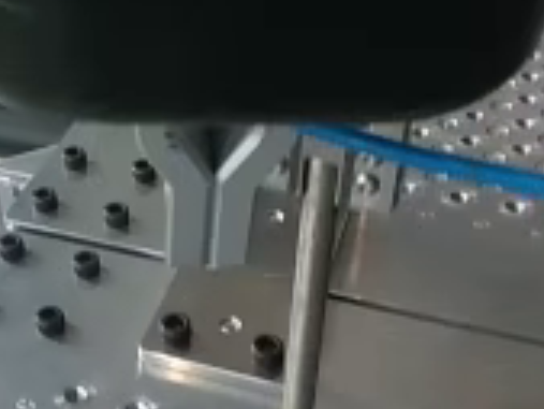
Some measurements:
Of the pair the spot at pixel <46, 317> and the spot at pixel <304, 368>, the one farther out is the spot at pixel <46, 317>.
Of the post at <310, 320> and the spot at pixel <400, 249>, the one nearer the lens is the post at <310, 320>.
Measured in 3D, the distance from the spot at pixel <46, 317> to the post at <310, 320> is 0.122 m.
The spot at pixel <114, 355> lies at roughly 0.315 m from the camera.
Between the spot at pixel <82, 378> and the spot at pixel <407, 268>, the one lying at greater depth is the spot at pixel <407, 268>.
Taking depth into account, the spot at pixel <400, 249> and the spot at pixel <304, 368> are 0.126 m apart.
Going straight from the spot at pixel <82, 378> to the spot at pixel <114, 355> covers 0.014 m.
